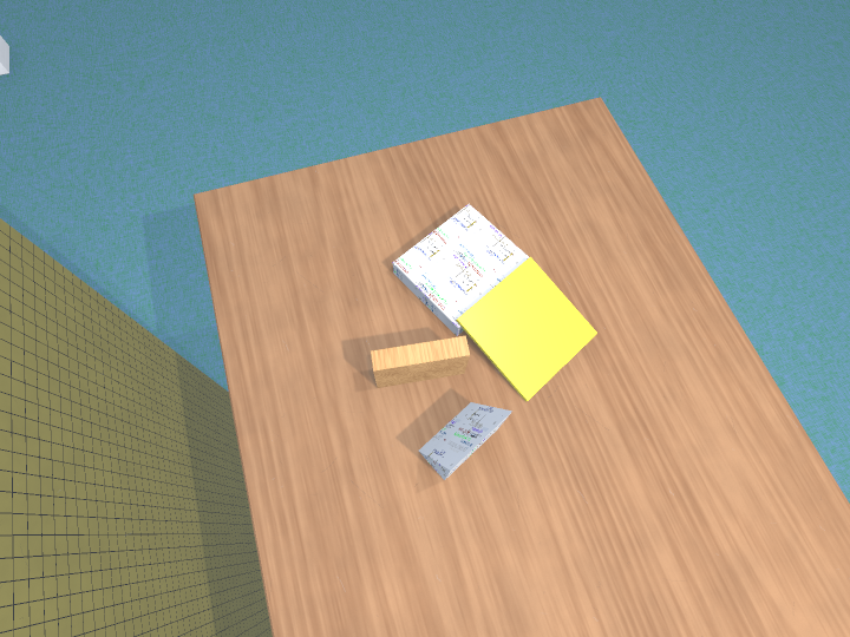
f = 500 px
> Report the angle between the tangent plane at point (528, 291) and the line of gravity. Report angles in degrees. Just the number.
76
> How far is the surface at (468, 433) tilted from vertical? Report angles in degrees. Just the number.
24
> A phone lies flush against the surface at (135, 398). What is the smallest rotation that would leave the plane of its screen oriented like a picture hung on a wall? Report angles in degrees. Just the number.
0
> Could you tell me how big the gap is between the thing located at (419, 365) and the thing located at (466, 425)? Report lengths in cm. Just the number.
3.1
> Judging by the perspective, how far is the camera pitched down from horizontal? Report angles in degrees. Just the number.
67
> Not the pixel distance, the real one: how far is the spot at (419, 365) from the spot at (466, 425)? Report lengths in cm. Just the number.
7.3
